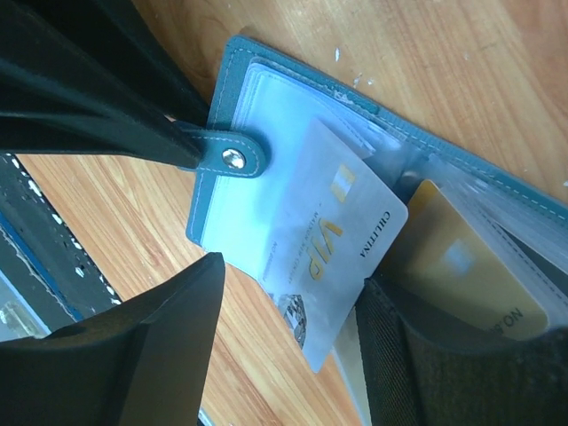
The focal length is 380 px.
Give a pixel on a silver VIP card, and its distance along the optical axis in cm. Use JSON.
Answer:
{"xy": [331, 235], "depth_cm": 13.1}

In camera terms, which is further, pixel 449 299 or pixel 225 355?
pixel 225 355

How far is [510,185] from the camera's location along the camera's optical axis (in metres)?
0.116

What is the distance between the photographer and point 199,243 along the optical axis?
0.619ft

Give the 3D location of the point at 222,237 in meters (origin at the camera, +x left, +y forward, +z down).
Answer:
(0.028, 0.179, 0.011)

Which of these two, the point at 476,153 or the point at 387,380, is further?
the point at 476,153

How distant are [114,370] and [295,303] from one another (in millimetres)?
94

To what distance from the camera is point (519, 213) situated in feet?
0.373

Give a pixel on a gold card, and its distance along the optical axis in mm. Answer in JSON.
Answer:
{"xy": [460, 274], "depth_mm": 109}

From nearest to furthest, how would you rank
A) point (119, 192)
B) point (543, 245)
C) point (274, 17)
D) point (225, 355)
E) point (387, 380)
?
point (387, 380) < point (543, 245) < point (274, 17) < point (119, 192) < point (225, 355)

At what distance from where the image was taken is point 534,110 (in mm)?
108

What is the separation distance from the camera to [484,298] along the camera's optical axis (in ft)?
0.341

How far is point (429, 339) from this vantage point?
6.5cm

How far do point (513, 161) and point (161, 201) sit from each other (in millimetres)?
158

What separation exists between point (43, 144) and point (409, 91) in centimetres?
12.7

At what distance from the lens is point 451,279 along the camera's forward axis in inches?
4.36

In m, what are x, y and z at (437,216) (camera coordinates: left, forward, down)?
(-0.046, 0.113, 0.001)

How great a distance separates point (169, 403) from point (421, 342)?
0.063 meters

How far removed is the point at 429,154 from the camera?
121 mm
